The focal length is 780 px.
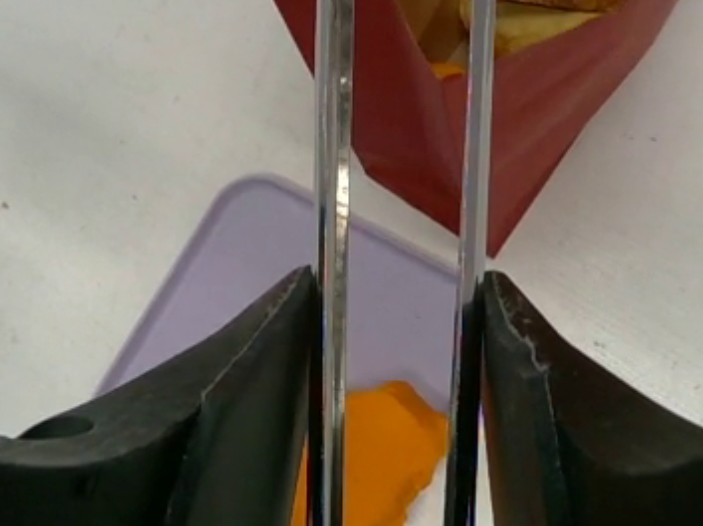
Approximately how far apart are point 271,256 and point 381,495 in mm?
185

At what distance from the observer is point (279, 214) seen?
566 mm

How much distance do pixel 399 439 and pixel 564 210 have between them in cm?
19.0

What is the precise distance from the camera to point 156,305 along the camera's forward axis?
1.878 ft

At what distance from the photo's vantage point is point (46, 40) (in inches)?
25.64

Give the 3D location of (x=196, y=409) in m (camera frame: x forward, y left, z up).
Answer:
(0.085, 0.016, -0.015)

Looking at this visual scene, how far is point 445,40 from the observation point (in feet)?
1.792

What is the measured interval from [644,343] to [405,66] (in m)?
0.277

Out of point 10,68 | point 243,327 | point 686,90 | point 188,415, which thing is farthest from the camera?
point 10,68

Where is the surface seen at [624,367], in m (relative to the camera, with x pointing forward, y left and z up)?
(0.491, -0.175, -0.067)

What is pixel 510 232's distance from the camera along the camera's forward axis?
0.521 meters

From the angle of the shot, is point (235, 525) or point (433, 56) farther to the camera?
point (433, 56)

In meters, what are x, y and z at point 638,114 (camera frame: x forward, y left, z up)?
(0.523, -0.201, 0.104)

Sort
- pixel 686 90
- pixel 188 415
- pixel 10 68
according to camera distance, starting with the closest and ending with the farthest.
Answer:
1. pixel 188 415
2. pixel 686 90
3. pixel 10 68

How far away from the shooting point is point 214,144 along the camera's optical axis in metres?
0.594

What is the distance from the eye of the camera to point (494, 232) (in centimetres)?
49.3

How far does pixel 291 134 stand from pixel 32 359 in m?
0.246

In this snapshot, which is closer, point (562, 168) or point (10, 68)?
point (562, 168)

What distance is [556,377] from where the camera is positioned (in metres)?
0.092

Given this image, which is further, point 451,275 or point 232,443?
point 451,275

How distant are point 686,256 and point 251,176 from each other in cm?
30.9

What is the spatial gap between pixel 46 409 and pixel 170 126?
0.725 feet

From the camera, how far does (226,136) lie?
0.593m
